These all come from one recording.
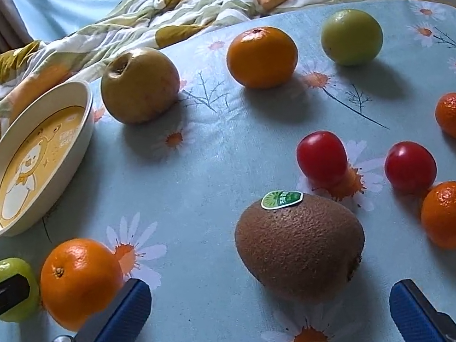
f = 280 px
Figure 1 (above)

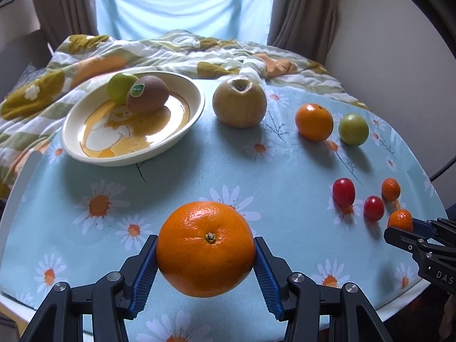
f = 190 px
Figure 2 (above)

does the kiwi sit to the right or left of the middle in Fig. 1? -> right
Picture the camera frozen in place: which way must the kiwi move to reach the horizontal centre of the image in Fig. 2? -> right
